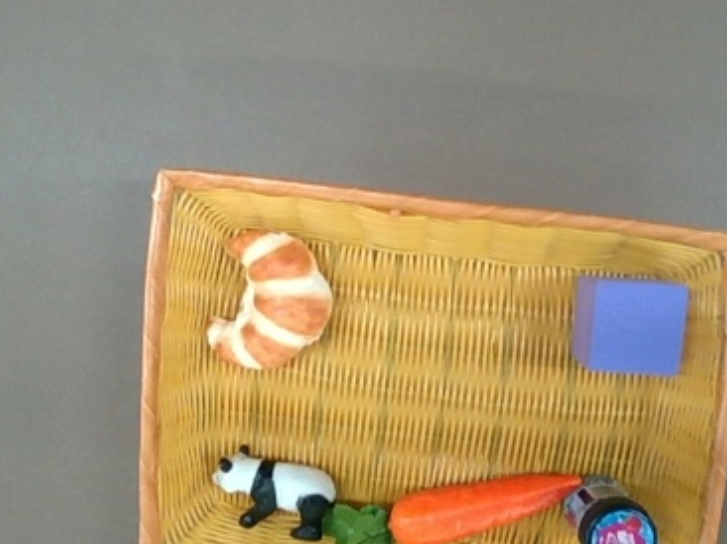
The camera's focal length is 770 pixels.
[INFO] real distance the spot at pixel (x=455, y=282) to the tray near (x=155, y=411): 23.2 cm
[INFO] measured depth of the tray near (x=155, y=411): 53.1 cm
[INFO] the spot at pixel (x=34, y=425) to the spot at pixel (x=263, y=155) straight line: 27.5 cm
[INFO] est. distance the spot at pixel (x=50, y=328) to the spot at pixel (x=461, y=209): 32.8 cm
